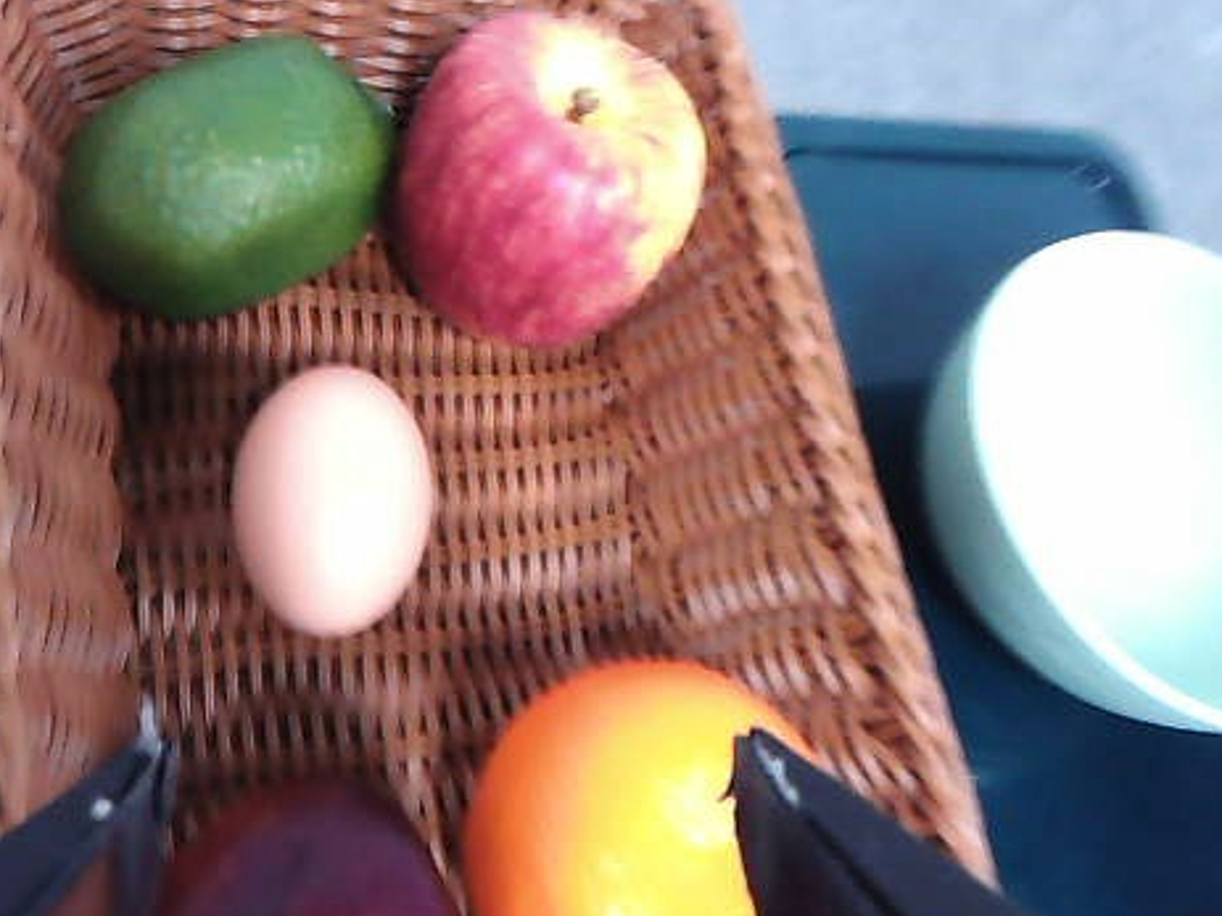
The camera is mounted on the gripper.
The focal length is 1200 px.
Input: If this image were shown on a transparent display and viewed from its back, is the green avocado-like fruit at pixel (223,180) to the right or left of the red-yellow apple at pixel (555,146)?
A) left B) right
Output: B
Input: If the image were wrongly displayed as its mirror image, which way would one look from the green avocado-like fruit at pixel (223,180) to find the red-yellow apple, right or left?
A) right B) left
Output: B
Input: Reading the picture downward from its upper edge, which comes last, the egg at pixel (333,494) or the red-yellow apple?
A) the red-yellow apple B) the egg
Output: B
